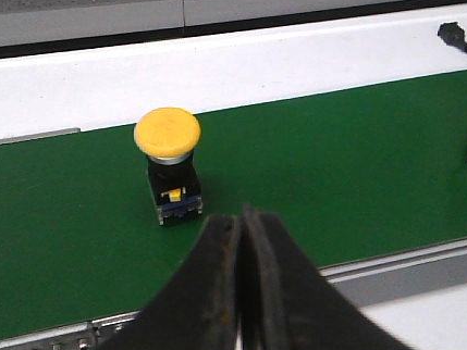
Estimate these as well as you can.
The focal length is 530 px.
the yellow button at column 168, row 132 distance to camera ... 12 inches
the green conveyor belt depth ... 15 inches
